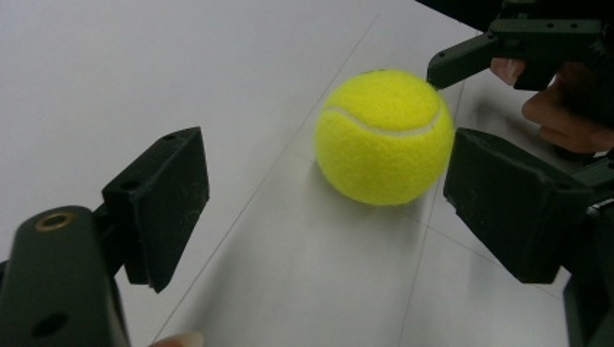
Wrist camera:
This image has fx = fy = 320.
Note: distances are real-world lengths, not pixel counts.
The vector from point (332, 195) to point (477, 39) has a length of 11.8 centimetres.
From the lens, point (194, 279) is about 13.3 centimetres away.
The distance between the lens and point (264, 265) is 14.4 centimetres.
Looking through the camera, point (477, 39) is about 17.3 centimetres away.
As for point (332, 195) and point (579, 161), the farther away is point (579, 161).
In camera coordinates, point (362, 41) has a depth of 26.3 centimetres.
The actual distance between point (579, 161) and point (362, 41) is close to 19.0 centimetres.
